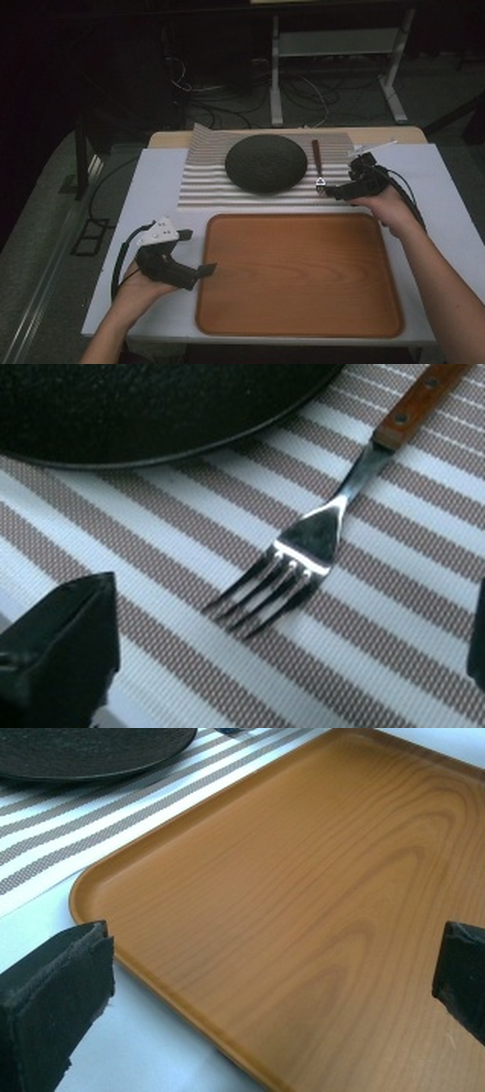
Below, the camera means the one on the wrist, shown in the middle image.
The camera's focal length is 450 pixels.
Check if the surface at (271,683) is closer to camera than the fork seen at (329,529).
Answer: Yes.
So how far away from us is the surface at (480,491) in this picture in m? No need to be exact. Use a full sentence.
Answer: In this image, the depth of the surface at (480,491) is roughly 0.18 metres.
Straight-line distance, the surface at (59,479) to the surface at (271,683) in m? No need to be exact. Use a full sentence.
Answer: A string stretched from the surface at (59,479) to the surface at (271,683) would measure 0.13 metres.
Is the surface at (288,641) set back farther from the camera than the surface at (317,450)?
Answer: No.
Tell me how far into the scene the surface at (248,504) sits, measured from the camera. Give it in m. No need to be exact. Use a full sentence.
Answer: The range from the camera to the surface at (248,504) is 0.19 metres.
